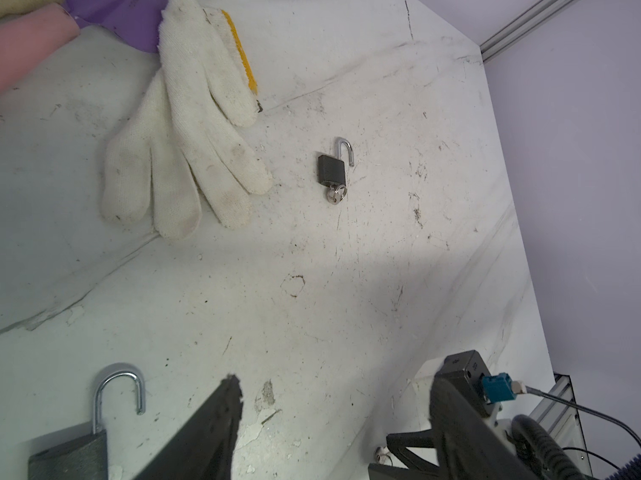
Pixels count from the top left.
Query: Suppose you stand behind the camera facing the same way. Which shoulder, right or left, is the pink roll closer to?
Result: left
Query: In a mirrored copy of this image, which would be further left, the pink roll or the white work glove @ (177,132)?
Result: the white work glove
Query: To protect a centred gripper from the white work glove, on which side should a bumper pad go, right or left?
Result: left
